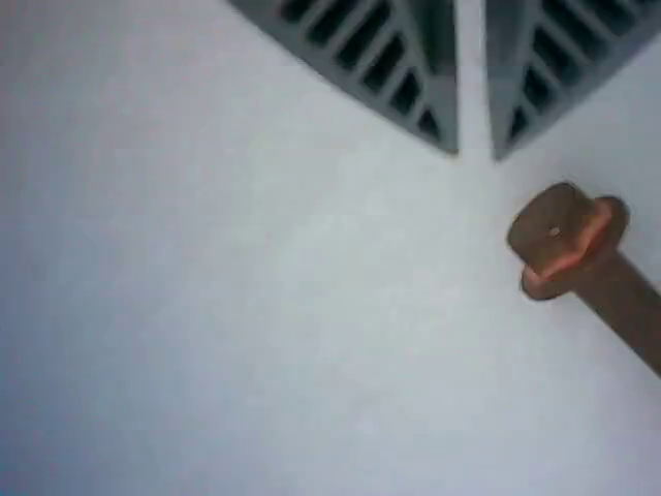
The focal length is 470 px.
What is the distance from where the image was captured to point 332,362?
0.159 meters

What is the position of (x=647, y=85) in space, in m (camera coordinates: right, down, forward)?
(0.137, -0.066, 0.196)

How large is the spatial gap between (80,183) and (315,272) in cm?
9.2

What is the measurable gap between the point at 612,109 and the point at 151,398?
0.681 feet

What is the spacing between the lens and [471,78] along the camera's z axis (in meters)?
0.194

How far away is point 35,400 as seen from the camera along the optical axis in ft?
0.494

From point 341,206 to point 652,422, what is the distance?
130 millimetres

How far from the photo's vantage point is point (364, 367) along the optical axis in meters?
0.159

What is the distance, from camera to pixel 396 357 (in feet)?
0.528

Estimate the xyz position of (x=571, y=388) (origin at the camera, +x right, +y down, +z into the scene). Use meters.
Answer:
(0.086, 0.050, 0.161)

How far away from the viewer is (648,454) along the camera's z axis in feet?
0.512

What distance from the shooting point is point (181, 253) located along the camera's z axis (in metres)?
0.167

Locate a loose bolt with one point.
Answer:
[563, 241]

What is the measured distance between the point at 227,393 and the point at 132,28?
0.149 meters

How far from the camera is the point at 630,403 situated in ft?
0.527
